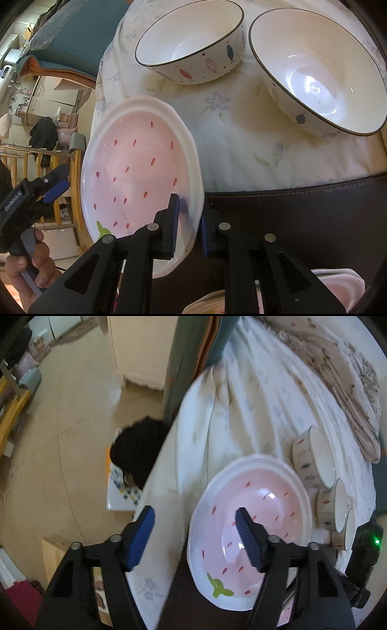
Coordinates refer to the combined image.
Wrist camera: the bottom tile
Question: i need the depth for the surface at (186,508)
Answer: ~154 millimeters

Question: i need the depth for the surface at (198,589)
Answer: ~104 millimeters

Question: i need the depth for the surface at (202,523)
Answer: ~135 millimeters

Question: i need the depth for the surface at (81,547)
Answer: ~59 millimeters

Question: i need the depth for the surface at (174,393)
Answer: ~287 millimeters

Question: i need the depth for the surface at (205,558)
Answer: ~130 millimeters

